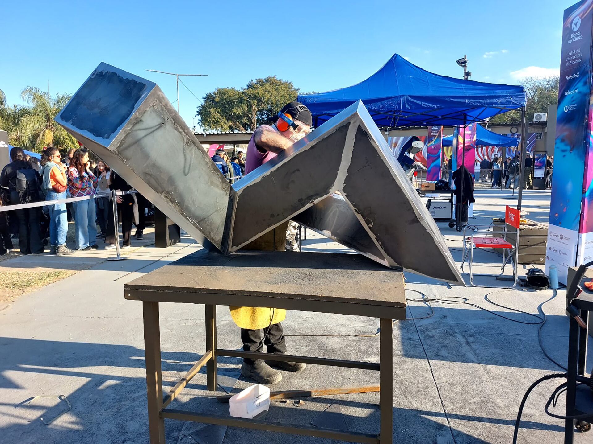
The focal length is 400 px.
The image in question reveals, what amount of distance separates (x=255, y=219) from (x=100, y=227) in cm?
778

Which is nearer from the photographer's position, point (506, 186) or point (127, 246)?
point (127, 246)

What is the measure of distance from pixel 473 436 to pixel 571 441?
473mm

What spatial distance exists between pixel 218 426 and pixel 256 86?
171 feet

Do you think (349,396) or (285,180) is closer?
(285,180)

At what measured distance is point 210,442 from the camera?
220 cm

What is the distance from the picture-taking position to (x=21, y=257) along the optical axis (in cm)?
672

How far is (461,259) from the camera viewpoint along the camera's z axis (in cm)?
632

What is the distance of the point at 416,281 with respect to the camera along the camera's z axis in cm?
523

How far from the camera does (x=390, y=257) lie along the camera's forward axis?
2068 millimetres

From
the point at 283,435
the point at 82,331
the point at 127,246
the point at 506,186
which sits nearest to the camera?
the point at 283,435

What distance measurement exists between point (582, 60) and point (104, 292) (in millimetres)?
6156

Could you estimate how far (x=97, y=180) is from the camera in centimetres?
805

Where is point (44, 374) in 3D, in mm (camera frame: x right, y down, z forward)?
(-1837, 1116, 2916)

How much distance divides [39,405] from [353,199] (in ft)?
7.75

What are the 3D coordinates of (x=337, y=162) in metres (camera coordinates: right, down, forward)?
(0.20, -0.29, 1.95)

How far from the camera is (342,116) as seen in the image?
77.4 inches

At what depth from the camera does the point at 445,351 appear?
10.6 ft

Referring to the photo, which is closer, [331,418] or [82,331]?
[331,418]

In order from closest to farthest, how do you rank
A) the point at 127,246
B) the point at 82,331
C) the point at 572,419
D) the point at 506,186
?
the point at 572,419
the point at 82,331
the point at 127,246
the point at 506,186

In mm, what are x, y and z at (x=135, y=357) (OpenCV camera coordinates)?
(-1282, 1081, 3184)

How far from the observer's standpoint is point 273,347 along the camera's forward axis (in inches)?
116

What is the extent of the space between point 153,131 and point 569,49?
203 inches
